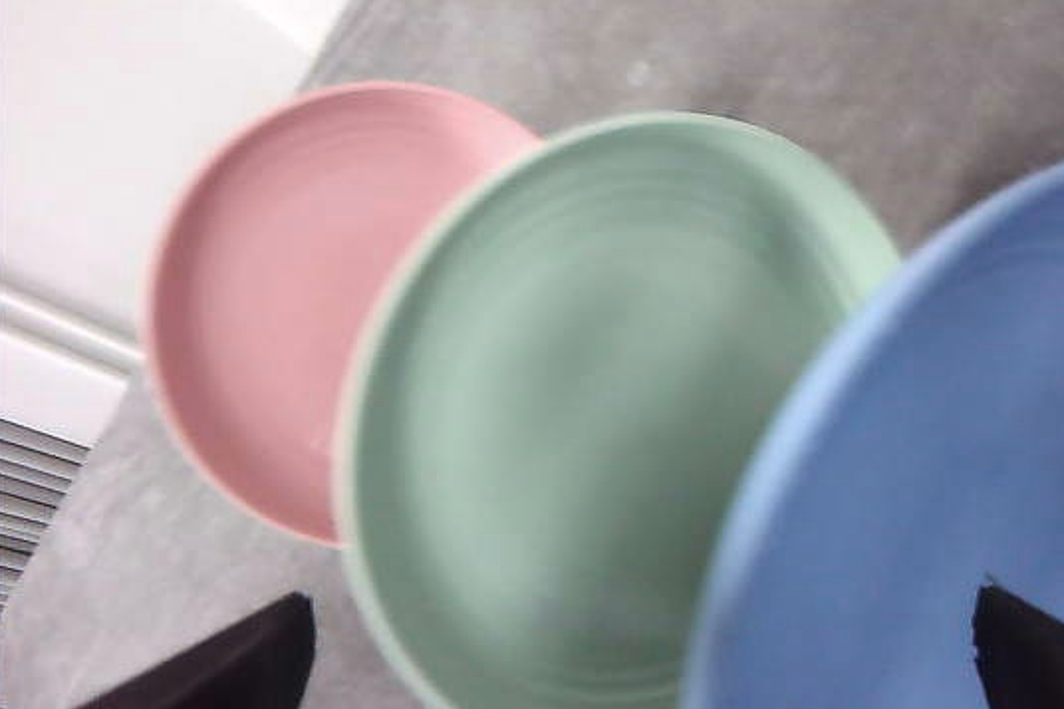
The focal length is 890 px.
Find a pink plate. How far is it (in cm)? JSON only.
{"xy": [272, 288], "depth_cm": 38.4}
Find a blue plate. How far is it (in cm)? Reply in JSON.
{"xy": [985, 469], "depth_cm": 18.2}
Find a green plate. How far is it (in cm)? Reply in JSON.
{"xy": [570, 429], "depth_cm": 27.5}
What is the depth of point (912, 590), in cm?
17.6
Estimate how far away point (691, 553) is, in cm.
30.2
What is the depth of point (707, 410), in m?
0.30
